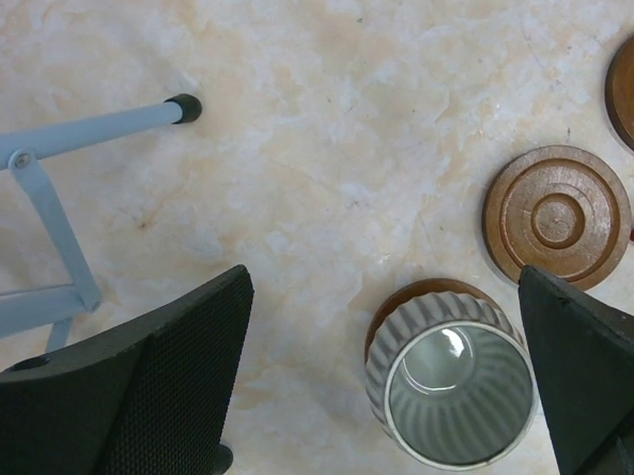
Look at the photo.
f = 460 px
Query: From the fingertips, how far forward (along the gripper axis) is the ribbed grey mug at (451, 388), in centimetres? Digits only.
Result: 3.7
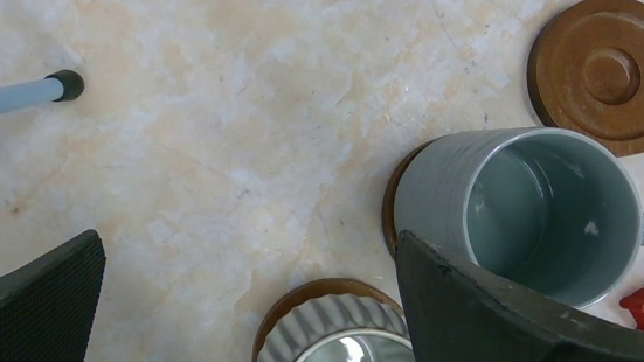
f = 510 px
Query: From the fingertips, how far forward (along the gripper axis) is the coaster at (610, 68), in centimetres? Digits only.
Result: 19.6
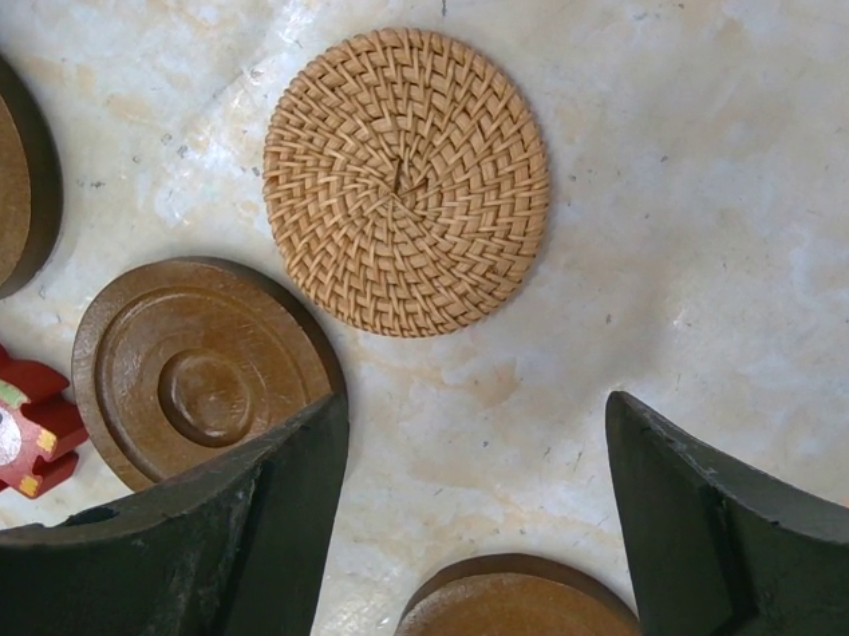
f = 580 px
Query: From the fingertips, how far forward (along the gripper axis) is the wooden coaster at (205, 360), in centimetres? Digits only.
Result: 5.1
